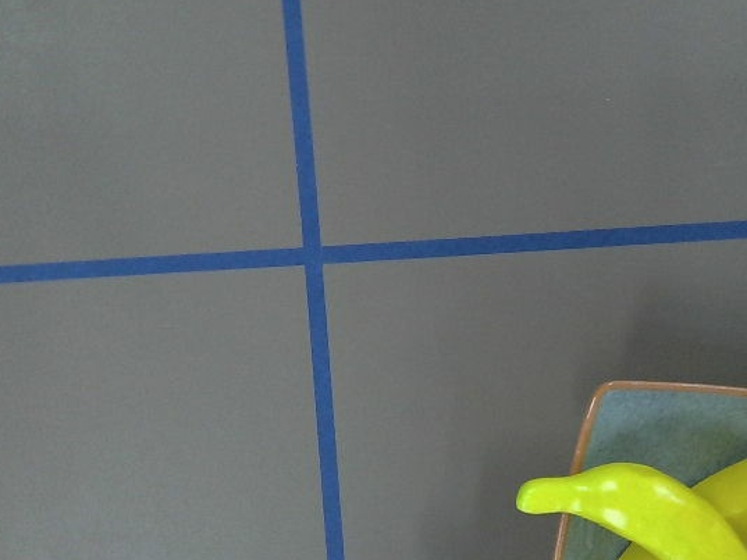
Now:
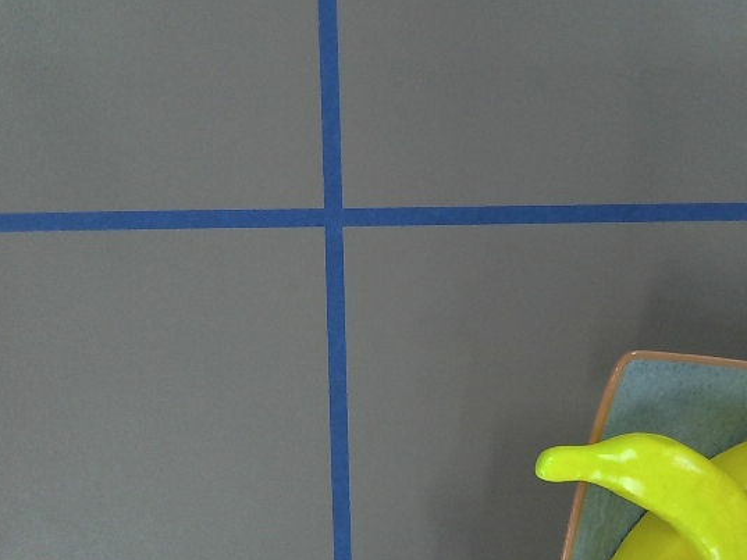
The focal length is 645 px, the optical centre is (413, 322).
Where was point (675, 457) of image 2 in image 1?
[654, 488]
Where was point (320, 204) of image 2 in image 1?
[299, 244]
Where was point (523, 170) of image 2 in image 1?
[500, 199]
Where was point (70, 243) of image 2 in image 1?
[61, 292]
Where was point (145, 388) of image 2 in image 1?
[139, 429]
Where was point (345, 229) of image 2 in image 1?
[325, 267]
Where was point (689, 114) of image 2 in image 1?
[665, 135]
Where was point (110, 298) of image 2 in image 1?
[102, 343]
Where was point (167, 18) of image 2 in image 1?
[143, 69]
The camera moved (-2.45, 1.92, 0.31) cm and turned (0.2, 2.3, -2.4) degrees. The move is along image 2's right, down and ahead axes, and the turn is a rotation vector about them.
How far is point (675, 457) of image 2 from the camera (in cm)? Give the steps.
Same point in image 1: (654, 488)
Lens distortion: small
With the camera's turn undone = (654, 488) rotated by (-0.2, -2.3, 2.4) degrees = (618, 497)
Parallax in x = 618 − 675 = -57 px
Pixels from centre = 618 − 413 = 205 px
Depth = (focal length × move right − pixels from centre × move ahead) / parallax = (645 × (-2.45) − 205 × 0.31) / (-57) = (-1580.25 − 63.55) / (-57) = -1643.8 / (-57) = 28.8 cm
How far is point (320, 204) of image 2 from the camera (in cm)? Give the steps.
Same point in image 1: (299, 244)
Lens distortion: small
With the camera's turn undone = (299, 244) rotated by (-0.2, -2.3, 2.4) degrees = (276, 240)
Parallax in x = 276 − 320 = -44 px
Pixels from centre = 276 − 413 = -137 px
Depth = (focal length × move right − pixels from centre × move ahead) / parallax = (645 × (-2.45) − (-137) × 0.31) / (-44) = (-1580.25 − (-42.47)) / (-44) = -1537.78 / (-44) = 34.9 cm
